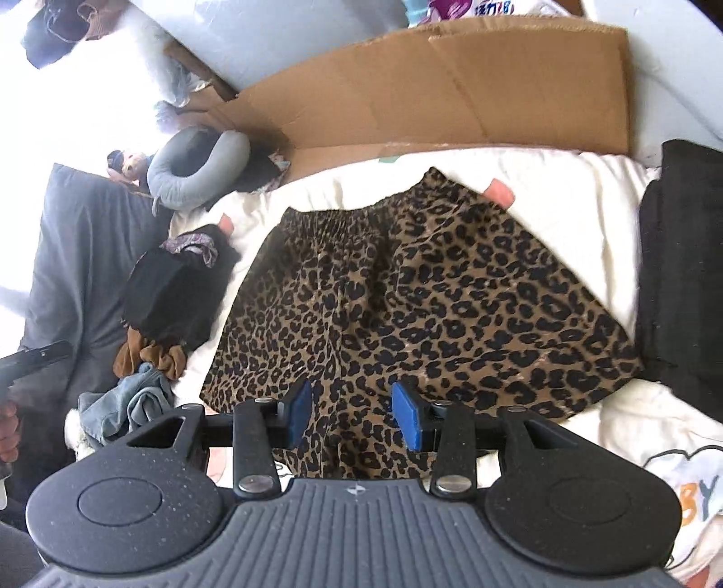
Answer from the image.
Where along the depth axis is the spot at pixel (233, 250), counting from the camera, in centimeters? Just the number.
67.6
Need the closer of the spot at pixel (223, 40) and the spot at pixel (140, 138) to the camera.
spot at pixel (223, 40)
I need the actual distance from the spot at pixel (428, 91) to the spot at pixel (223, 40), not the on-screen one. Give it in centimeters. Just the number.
43.7
